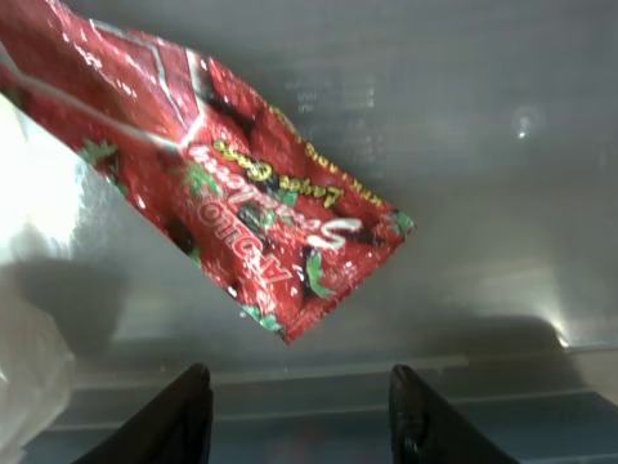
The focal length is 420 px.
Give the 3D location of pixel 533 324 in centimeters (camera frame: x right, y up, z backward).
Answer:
(7.8, -3.2, -14.6)

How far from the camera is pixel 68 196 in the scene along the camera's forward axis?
12.9 cm

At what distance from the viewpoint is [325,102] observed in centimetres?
12.3

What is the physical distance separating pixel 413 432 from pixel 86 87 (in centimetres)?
11.9

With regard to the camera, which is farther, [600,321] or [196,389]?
[600,321]

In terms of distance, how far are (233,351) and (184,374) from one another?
63mm

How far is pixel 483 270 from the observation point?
14.0cm

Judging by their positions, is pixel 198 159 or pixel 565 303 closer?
pixel 198 159

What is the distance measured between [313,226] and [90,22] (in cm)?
8.4

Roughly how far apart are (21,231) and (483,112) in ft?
0.491

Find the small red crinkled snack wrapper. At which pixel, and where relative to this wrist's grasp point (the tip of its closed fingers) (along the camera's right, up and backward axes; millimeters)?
(215, 182), offset (-25, 49, -26)

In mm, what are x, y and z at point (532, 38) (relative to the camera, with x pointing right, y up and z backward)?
(64, 55, -119)

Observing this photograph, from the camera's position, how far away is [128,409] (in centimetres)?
14.4

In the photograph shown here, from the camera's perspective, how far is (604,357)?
15.0 cm

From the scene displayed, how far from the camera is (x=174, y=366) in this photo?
14.8 cm

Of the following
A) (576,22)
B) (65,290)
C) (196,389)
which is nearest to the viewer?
(196,389)

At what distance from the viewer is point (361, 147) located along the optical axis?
12.7cm

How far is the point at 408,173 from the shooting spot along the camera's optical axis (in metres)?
0.130

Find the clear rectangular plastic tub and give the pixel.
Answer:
[510,155]
